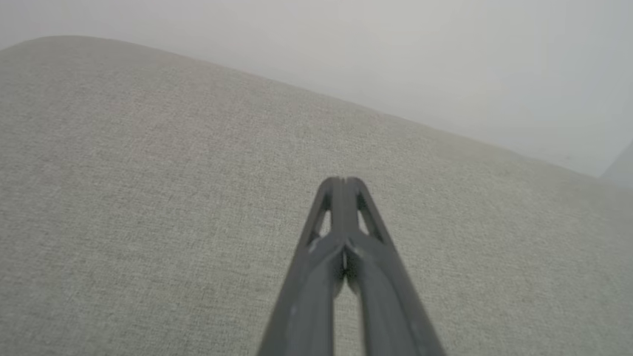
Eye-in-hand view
<question>Camera distance of the surface at (207, 146)?</question>
<answer>The surface at (207, 146) sits about 289 millimetres away.</answer>
<question>How far does the camera sit from the surface at (63, 200)?</question>
<answer>About 226 millimetres.</answer>
<question>Quick check: how far is the surface at (358, 165) from the surface at (207, 146)?</question>
<answer>It's about 128 millimetres.</answer>
<question>Is the camera more than 800 millimetres away from the surface at (412, 86)?</question>
<answer>no</answer>
<question>Which has the lower depth value, the surface at (161, 302) or the surface at (358, 165)?</question>
<answer>It looks like the surface at (161, 302) is nearer.</answer>
<question>I'm wondering how far the surface at (63, 200) is from the surface at (412, 86).</question>
<answer>Straight line: 513 millimetres.</answer>
